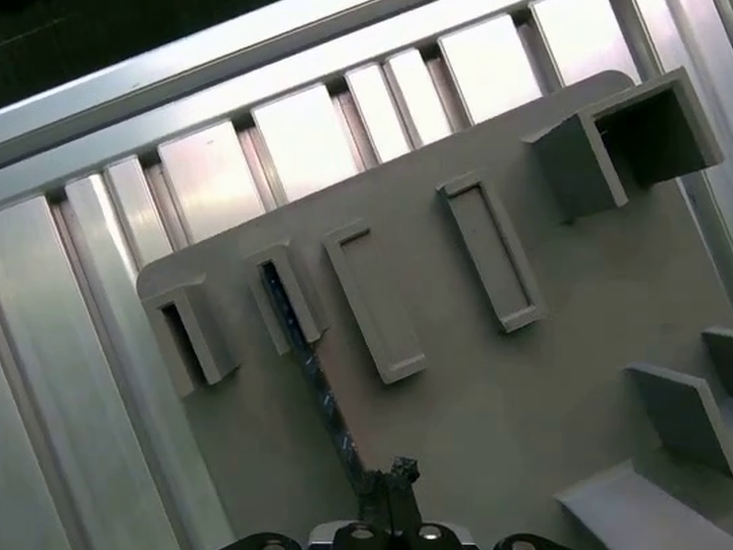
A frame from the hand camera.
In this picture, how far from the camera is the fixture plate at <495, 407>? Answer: 8.1 in
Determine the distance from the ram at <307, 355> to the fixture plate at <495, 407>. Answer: 2.9 in
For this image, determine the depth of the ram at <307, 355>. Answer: 7.6 in
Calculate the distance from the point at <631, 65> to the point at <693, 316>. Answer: 4.0 in
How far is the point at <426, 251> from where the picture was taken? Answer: 8.0 in
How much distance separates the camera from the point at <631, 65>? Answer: 8.4 in
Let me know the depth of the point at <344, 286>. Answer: 7.5 in
